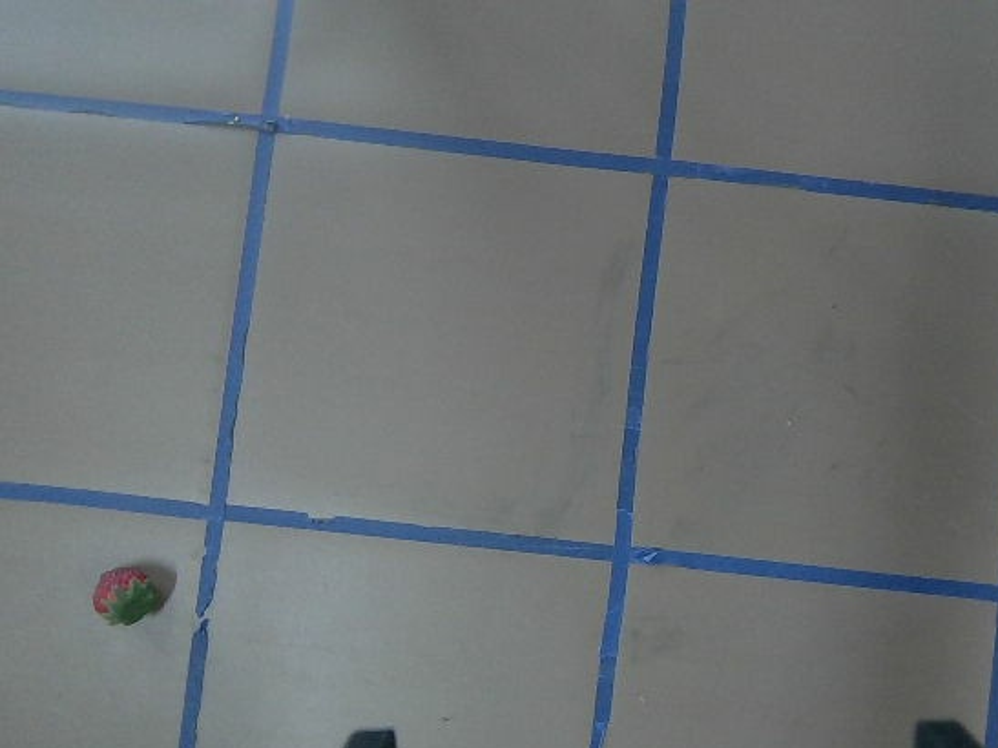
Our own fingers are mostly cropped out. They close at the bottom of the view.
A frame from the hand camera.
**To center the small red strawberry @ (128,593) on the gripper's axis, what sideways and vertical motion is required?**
Move the gripper 275 mm to the left and 62 mm down.

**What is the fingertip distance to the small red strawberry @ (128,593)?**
It measures 419 mm.

